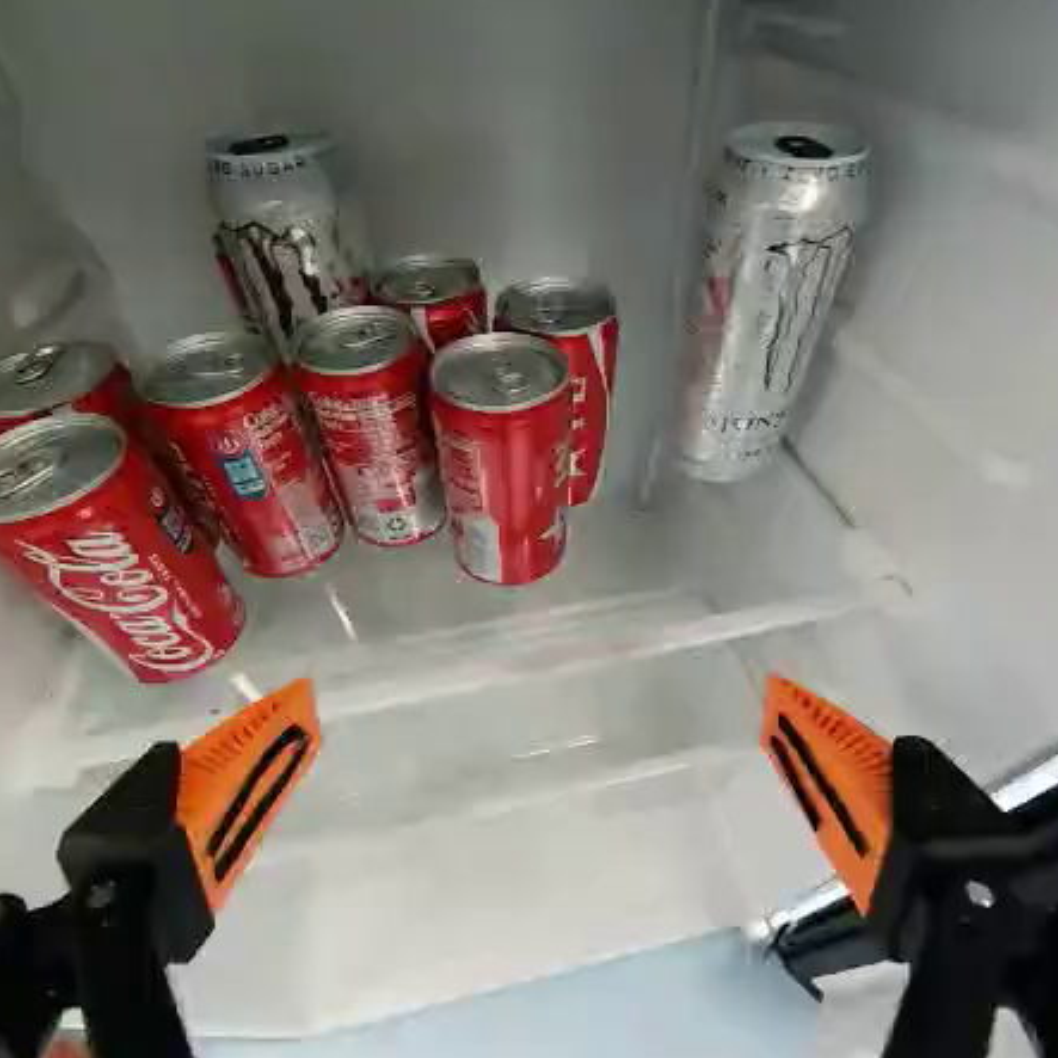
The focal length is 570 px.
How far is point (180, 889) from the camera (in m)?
0.114
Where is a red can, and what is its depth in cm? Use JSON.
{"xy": [497, 383], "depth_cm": 21.4}
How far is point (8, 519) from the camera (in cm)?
17.4
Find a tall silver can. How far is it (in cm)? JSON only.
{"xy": [789, 185], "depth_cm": 21.3}
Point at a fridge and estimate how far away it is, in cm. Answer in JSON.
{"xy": [1006, 526], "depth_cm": 21.6}
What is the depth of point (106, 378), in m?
0.224
